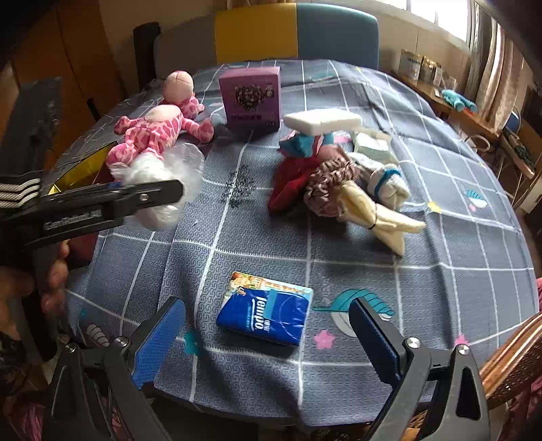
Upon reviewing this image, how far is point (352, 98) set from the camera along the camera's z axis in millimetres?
414

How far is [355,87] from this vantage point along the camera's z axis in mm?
412

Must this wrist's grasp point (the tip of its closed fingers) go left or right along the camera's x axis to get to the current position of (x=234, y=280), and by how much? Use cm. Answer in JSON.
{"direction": "left", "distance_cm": 3.0}

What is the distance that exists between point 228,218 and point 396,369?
0.759 ft

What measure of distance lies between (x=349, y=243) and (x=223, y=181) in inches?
7.42

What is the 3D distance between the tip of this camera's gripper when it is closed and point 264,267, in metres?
0.085

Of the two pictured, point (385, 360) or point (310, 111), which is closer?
point (385, 360)

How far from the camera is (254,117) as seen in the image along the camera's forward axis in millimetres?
341

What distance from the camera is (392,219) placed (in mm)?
188

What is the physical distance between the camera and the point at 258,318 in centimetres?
16.0

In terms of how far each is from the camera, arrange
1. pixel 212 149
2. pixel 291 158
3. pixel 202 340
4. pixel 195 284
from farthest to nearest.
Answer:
1. pixel 212 149
2. pixel 291 158
3. pixel 195 284
4. pixel 202 340

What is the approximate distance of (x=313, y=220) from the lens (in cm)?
24.2

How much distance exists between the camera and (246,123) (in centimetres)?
35.5

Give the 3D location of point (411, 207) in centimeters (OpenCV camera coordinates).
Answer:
(20.7, -4.3, 24.4)

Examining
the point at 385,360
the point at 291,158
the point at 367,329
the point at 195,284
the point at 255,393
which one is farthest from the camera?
the point at 291,158

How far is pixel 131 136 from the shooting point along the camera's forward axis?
0.887ft

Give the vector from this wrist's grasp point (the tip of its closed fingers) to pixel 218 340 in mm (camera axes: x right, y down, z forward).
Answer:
(-45, 58, 42)

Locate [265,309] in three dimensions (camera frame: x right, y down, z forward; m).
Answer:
(-0.001, 0.059, 0.163)

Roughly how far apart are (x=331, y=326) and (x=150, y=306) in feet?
0.618

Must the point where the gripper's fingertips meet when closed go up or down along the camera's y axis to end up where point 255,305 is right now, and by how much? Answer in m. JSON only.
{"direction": "down", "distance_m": 0.020}

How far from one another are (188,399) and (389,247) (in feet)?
0.887

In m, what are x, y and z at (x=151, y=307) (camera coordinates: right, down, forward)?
(-0.125, 0.077, 0.192)

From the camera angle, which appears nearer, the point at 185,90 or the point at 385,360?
the point at 385,360

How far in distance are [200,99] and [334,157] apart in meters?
0.511

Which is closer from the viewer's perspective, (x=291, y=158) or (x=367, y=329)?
(x=367, y=329)

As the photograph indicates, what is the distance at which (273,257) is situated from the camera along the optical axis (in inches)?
8.65

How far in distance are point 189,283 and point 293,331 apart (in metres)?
0.115
